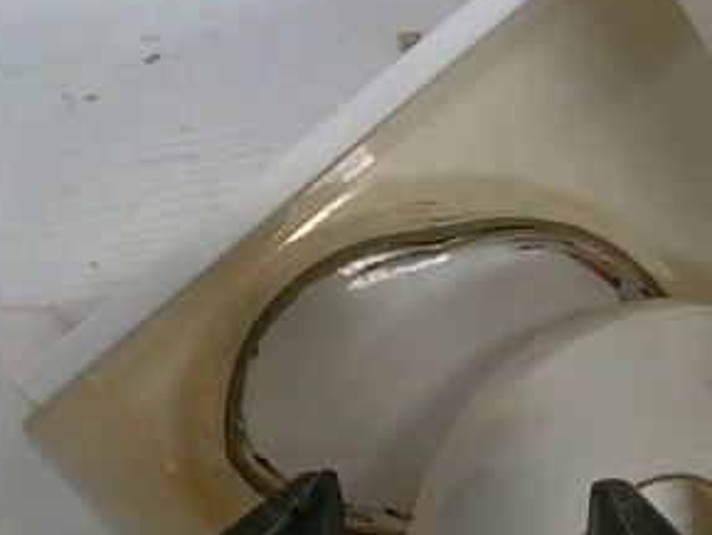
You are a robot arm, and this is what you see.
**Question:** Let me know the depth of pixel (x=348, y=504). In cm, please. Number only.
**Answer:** 21.1

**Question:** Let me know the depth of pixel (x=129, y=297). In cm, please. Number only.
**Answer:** 14.4

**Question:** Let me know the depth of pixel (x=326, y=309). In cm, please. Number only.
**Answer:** 21.2

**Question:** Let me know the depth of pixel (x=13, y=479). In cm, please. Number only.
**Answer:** 13.9

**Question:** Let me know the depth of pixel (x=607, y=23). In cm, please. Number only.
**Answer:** 21.5

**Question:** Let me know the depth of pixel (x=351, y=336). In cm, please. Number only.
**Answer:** 21.6

